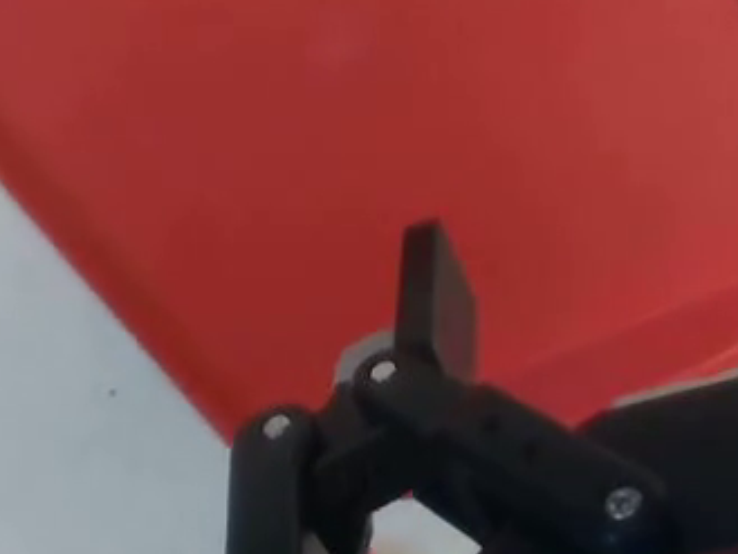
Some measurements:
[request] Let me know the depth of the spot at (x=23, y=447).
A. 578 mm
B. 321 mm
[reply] A.
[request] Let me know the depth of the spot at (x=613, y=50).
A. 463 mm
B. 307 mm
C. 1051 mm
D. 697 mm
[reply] A.
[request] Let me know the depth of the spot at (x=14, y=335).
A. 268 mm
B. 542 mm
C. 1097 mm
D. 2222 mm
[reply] B.
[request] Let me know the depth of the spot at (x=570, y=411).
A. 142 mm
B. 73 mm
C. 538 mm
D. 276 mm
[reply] C.
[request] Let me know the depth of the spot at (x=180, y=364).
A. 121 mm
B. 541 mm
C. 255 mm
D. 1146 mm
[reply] B.
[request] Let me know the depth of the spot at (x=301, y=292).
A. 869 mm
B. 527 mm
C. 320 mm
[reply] B.
